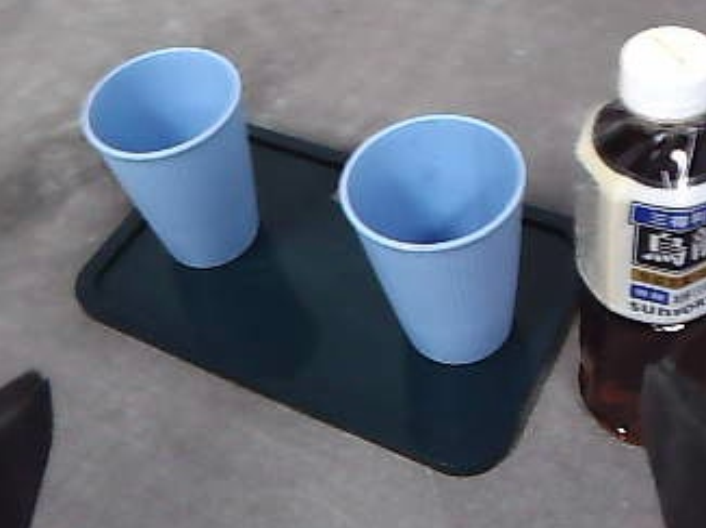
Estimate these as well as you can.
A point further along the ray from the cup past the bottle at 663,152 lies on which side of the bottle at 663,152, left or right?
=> Right.
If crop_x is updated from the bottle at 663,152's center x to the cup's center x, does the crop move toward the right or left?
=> Left.
